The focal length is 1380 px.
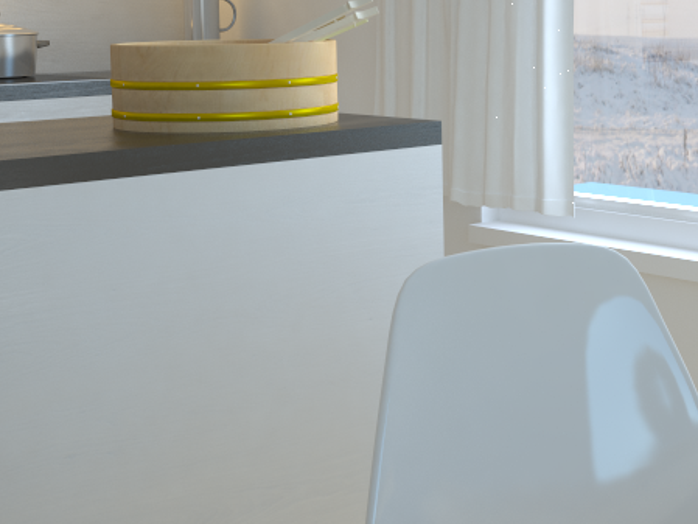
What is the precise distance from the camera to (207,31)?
4.46 metres

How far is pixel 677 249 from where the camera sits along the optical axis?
3.28 metres

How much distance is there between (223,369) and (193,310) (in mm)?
107

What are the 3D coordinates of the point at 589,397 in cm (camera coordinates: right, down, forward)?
(24, 14, 139)

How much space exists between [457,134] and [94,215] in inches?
70.6

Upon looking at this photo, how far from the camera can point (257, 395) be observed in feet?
7.04

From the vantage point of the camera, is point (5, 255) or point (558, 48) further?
point (558, 48)

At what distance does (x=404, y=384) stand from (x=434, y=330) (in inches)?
2.5

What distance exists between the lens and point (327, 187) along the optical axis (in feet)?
7.13

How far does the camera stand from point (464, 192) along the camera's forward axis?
3.62m

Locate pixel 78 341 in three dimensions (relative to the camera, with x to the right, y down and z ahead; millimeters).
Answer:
(-366, 105, 1956)

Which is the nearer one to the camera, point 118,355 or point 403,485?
point 403,485

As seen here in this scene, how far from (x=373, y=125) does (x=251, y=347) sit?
411 millimetres

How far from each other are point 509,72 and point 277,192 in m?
1.49

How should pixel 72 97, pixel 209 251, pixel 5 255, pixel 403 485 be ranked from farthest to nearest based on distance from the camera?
pixel 72 97 → pixel 209 251 → pixel 5 255 → pixel 403 485

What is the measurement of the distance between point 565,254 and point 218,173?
2.58 ft

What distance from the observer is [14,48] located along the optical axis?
13.3 feet

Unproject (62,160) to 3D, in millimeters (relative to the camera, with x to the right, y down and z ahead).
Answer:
(-383, -139, 1904)

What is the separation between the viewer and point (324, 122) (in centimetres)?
228

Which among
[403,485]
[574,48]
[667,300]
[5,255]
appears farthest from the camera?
[574,48]

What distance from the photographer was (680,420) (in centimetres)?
139

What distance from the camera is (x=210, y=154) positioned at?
6.69ft

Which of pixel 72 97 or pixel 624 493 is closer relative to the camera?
pixel 624 493
